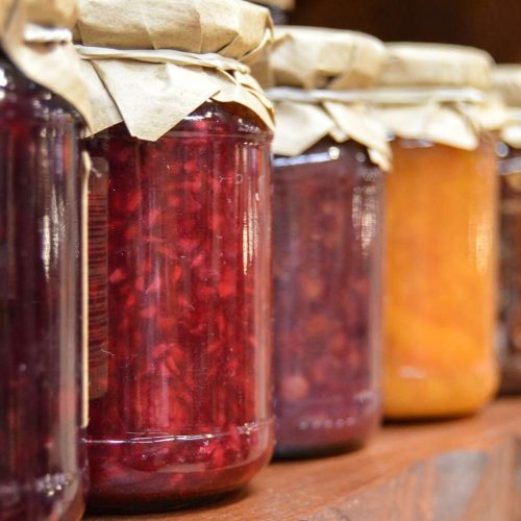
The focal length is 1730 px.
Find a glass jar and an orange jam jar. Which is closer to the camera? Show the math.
Glass jar: pixel (181, 312), depth ≈ 42.7 cm
Orange jam jar: pixel (437, 234), depth ≈ 57.3 cm
Depths: 42.7 < 57.3
Closer: glass jar
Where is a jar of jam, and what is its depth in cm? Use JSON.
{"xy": [325, 243], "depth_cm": 50.6}
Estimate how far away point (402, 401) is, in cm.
57.1
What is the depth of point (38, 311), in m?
0.380
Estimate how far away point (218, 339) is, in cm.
43.3
